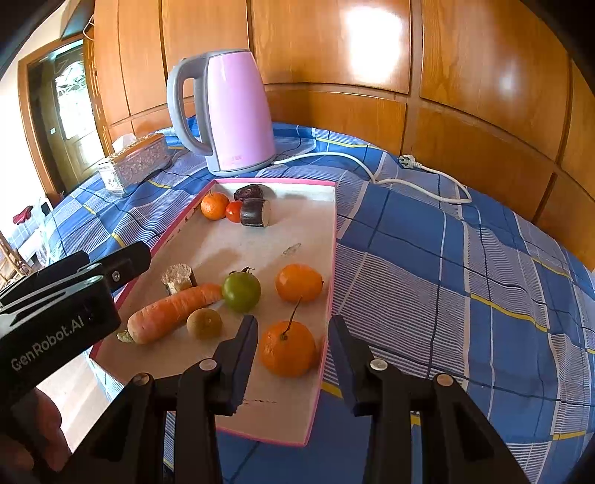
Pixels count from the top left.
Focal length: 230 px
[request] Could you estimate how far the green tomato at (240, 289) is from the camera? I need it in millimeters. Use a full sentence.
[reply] The estimated depth of the green tomato at (240, 289) from the camera is 178 millimeters.
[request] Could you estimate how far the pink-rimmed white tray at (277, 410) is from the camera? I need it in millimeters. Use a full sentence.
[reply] The estimated depth of the pink-rimmed white tray at (277, 410) from the camera is 133 millimeters.
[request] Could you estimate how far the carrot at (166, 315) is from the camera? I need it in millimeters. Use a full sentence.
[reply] The estimated depth of the carrot at (166, 315) from the camera is 165 millimeters.
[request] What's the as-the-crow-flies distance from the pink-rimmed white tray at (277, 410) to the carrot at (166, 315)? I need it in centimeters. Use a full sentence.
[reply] Measured in 3D, the distance from the pink-rimmed white tray at (277, 410) to the carrot at (166, 315) is 11.6 centimeters.
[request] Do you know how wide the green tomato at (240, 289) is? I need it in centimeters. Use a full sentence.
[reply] The span of the green tomato at (240, 289) from edge to edge is 3.3 centimeters.
